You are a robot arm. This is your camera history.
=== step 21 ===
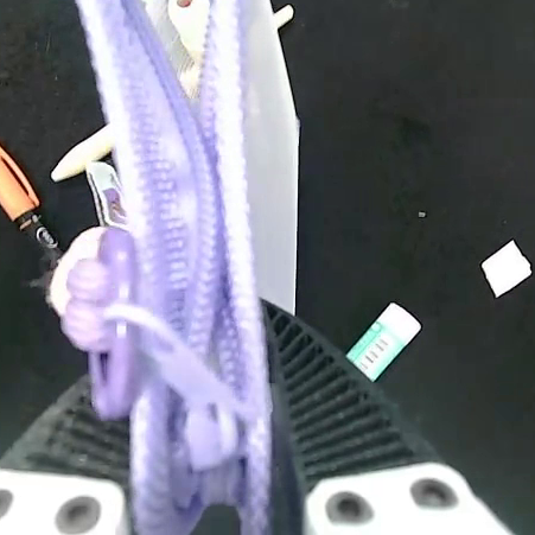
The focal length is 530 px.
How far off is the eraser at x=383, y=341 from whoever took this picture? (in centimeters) approx. 28.2 cm
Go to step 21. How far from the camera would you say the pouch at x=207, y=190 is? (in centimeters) approx. 10.2 cm
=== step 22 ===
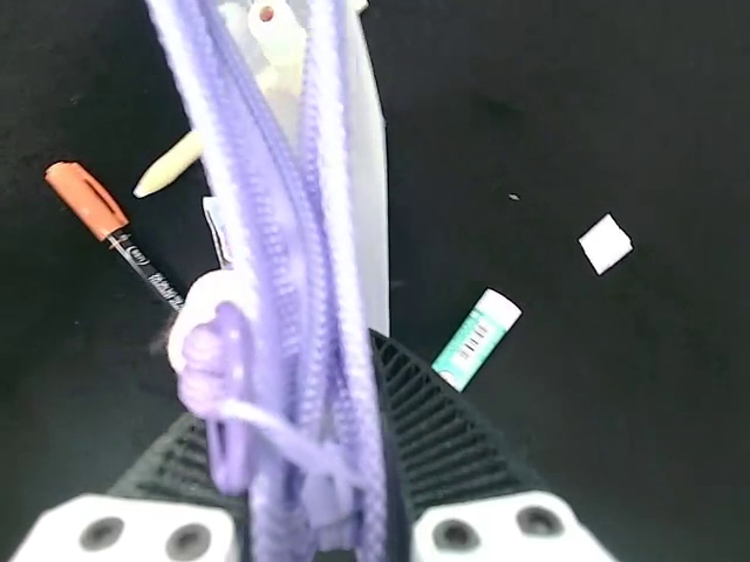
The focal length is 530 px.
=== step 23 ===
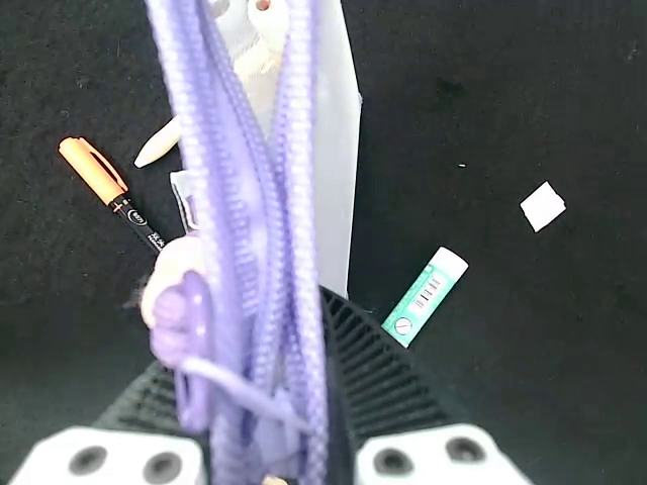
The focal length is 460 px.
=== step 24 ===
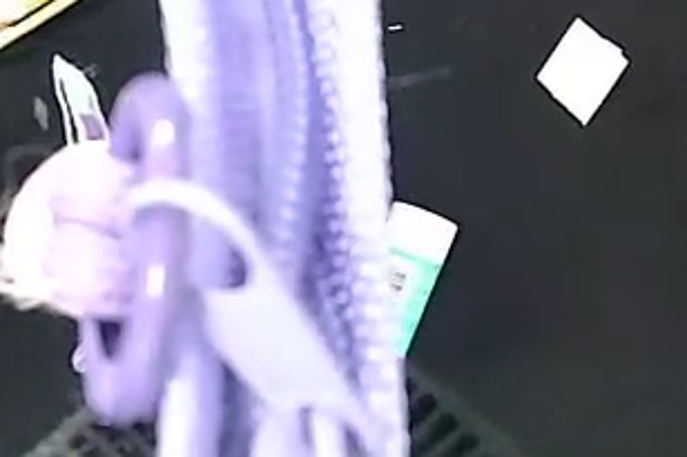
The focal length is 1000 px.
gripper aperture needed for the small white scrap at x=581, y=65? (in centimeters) approx. 2.2 cm
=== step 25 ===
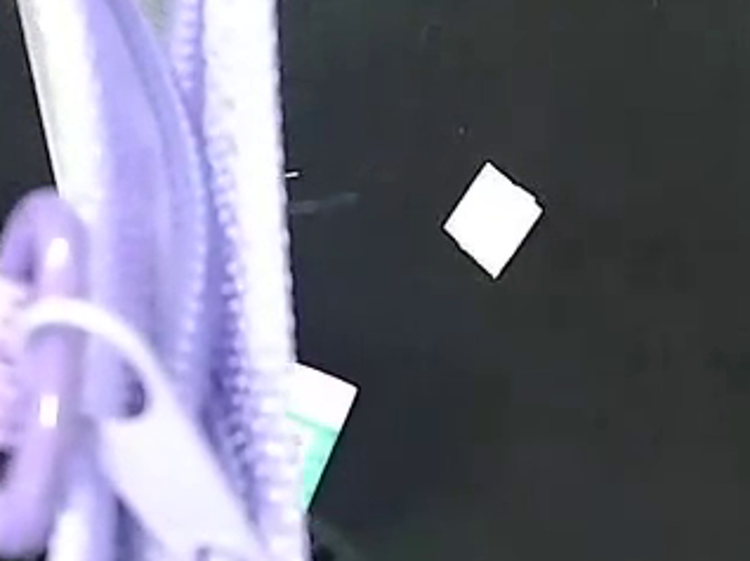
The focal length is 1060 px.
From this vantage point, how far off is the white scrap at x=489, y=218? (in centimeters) approx. 30.6 cm
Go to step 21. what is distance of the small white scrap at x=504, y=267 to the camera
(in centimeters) approx. 29.7 cm
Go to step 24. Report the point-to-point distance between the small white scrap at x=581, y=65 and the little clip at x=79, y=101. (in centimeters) approx. 15.2 cm
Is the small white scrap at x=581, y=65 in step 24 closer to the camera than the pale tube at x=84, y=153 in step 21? no
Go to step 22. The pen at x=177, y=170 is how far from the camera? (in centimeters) approx. 26.3 cm
